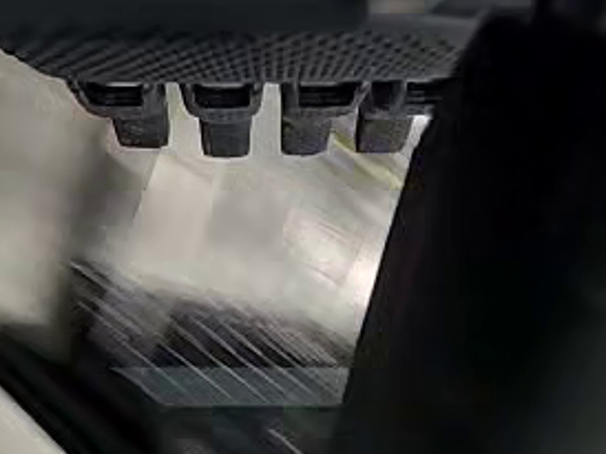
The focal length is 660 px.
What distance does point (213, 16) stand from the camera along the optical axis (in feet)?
0.188

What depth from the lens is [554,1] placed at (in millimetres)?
49

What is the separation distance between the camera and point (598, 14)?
4.7cm

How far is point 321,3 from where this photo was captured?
54 millimetres

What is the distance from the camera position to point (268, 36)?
0.061 m

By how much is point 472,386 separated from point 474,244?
11 millimetres

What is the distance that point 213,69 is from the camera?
74 mm

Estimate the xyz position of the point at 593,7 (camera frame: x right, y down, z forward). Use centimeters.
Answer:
(1.9, -1.5, 4.8)

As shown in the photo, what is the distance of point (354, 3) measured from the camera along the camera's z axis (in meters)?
0.054

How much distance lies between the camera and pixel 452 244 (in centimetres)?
5.3

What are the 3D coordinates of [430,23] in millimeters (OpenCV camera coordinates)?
(10, -16, 56)

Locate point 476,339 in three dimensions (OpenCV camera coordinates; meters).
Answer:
(0.013, 0.009, 0.051)

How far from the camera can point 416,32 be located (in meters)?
0.059
